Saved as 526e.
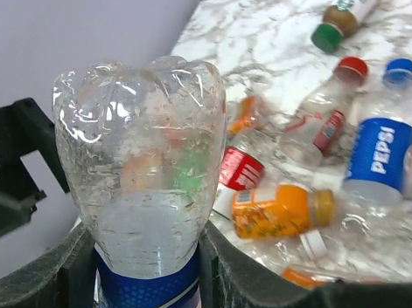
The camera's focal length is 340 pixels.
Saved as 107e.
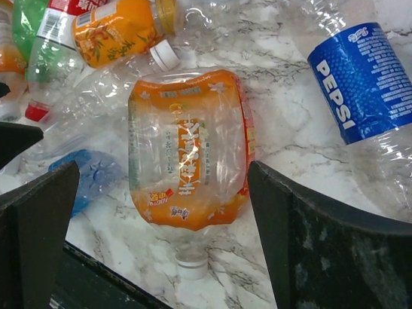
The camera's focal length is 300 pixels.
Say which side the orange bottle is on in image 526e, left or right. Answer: right
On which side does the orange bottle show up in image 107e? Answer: left
